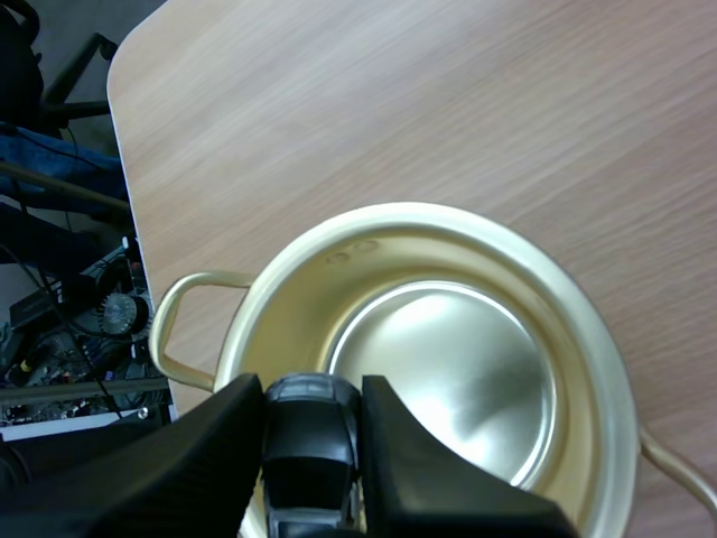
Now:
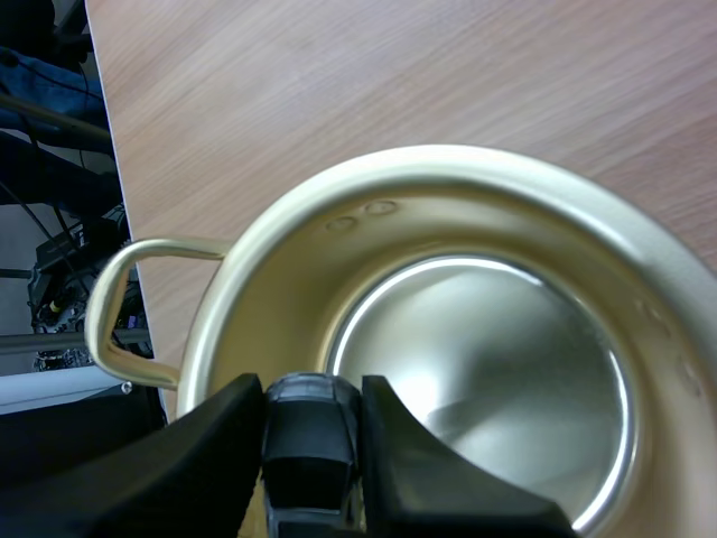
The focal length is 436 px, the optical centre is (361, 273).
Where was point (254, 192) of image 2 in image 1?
[258, 241]
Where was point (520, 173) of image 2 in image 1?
[455, 219]
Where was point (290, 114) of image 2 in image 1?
[287, 180]
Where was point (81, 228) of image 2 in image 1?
[59, 285]
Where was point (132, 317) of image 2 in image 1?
[109, 372]
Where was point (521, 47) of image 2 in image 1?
[458, 132]
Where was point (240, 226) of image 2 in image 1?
[246, 269]
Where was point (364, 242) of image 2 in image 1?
[352, 273]
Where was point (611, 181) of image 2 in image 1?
[526, 223]
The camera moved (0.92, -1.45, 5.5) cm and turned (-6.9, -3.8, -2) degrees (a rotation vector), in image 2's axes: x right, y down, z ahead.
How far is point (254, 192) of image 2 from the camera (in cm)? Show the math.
Match in image 1: (258, 241)
Lens distortion: small
Without the rotation = (258, 241) rotated by (6.9, 3.8, 2) degrees = (289, 185)
Disparity in x = 289 - 254 = 35 px
Pixels from centre = 289 - 361 = -72 px
Depth = (focal length * move right - pixels from centre * move ahead) / disparity = (436 * 0.92 - (-72) * 5.5) / 35 = (401.12 - (-396)) / 35 = 797.12 / 35 = 22.8 cm
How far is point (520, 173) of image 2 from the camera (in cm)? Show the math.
Match in image 1: (455, 219)
Lens distortion: small
Without the rotation = (455, 219) rotated by (6.9, 3.8, 2) degrees = (491, 167)
Disparity in x = 491 - 520 = -29 px
Pixels from centre = 491 - 361 = 130 px
Depth = (focal length * move right - pixels from centre * move ahead) / disparity = (436 * 0.92 - 130 * 5.5) / (-29) = (401.12 - 715) / (-29) = -313.88 / (-29) = 10.8 cm
